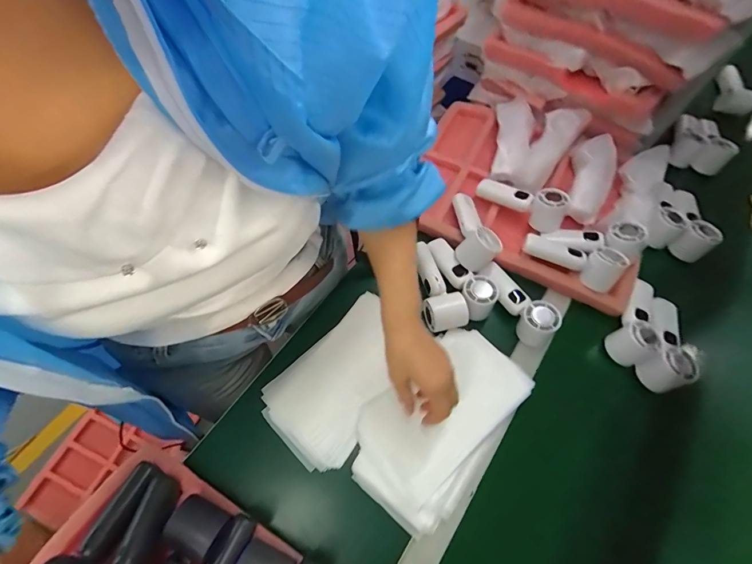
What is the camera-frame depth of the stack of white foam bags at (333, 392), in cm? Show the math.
Edge pixels: (262, 413), (379, 303)
Physical span across the view ≈ 24.3 cm
Span in pixels = √((379 − 262)² + (413 − 303)²) = 161 px
Focal length ≈ 370 px
Distance = focal length × physical span / span in pixels = 370 × 24.3 / 161 = 55.8 cm
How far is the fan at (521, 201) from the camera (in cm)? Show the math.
Edge pixels: (476, 194), (569, 207)
Physical span across the view ≈ 16.8 cm
Span in pixels = √((569 − 476)² + (207 − 194)²) = 94 px
Distance = focal length × physical span / span in pixels = 370 × 16.8 / 94 = 66.1 cm
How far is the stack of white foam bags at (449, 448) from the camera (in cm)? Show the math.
Edge pixels: (501, 352), (374, 499)
Physical span across the view ≈ 27.8 cm
Span in pixels = √((501 − 374)² + (499 − 352)²) = 194 px
Distance = focal length × physical span / span in pixels = 370 × 27.8 / 194 = 53.0 cm
